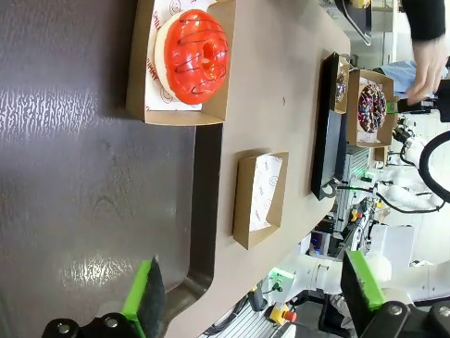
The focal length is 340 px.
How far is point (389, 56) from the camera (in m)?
3.955
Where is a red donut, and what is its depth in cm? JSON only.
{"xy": [190, 46], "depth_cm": 29.0}
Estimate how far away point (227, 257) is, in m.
0.505
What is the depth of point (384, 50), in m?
3.979
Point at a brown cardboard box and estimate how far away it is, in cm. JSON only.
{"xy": [213, 113], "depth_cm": 37.2}
